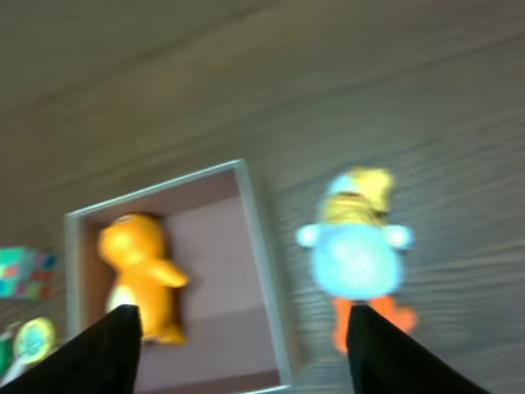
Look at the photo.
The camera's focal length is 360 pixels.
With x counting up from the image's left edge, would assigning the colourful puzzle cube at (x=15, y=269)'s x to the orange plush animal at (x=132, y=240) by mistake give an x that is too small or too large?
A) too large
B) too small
B)
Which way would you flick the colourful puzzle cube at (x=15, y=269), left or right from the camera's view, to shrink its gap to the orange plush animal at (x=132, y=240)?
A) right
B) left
A)
